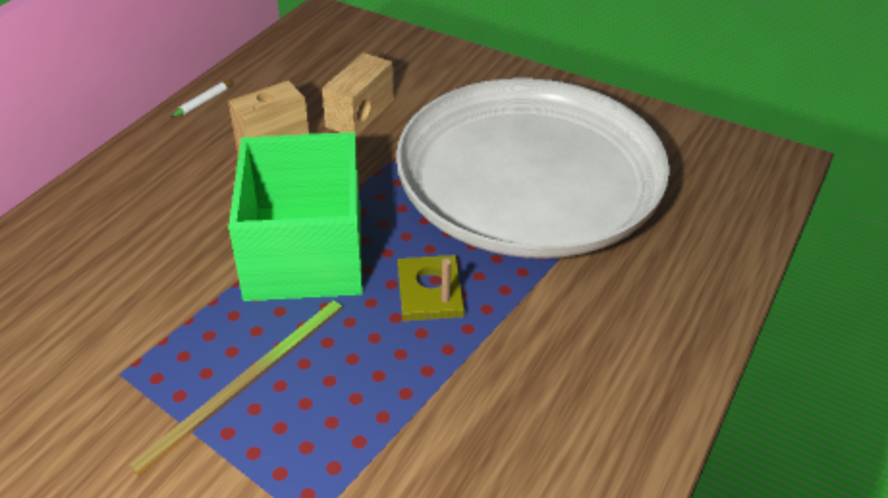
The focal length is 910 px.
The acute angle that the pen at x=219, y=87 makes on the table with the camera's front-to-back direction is 38 deg.
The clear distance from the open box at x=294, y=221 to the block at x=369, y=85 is 11.3 centimetres.
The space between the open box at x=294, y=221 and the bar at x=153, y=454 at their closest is 1.0 centimetres.
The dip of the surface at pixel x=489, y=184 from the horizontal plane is 0 deg.
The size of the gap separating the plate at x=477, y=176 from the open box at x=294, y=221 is 4.2 centimetres.
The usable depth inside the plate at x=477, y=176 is 3.0 centimetres.
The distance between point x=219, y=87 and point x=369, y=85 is 19.6 centimetres.
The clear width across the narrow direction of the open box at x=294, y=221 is 9.7 centimetres.
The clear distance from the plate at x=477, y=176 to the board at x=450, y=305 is 1.4 centimetres.
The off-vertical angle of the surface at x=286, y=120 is 0 deg.
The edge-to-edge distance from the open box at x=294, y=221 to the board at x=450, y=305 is 3.5 centimetres.
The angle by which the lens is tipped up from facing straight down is 45 deg.
